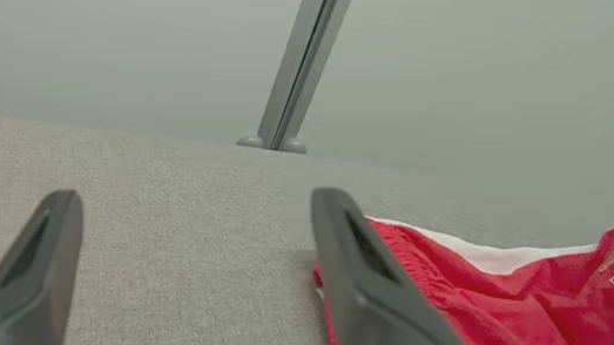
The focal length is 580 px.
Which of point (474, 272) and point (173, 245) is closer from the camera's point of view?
point (173, 245)

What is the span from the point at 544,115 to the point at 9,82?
0.790 meters

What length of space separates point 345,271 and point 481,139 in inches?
36.26

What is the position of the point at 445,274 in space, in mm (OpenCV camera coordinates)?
(85, 64, 395)

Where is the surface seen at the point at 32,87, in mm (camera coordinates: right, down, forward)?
(-341, -104, 683)

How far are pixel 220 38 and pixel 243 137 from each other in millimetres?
158

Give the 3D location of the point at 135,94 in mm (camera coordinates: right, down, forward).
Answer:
(-222, -100, 735)

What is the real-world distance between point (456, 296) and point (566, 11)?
2.174 ft

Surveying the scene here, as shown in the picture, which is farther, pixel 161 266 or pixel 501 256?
pixel 501 256

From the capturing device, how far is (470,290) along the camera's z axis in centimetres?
39.0

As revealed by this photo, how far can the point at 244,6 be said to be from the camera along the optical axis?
0.718m

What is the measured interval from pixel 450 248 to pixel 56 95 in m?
0.514

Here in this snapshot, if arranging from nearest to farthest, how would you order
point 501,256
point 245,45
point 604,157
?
point 501,256, point 245,45, point 604,157

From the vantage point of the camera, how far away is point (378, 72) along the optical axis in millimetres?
845

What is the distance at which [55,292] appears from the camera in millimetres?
83

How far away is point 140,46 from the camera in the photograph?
27.57 inches

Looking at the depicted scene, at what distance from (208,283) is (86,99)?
1.560ft

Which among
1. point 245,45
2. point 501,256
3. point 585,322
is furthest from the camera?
point 245,45

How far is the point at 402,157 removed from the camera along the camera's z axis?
3.095 ft

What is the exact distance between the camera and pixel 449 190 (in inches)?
22.43

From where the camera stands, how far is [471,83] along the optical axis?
2.959 ft

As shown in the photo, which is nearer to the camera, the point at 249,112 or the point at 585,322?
the point at 585,322

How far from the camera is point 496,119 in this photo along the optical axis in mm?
952
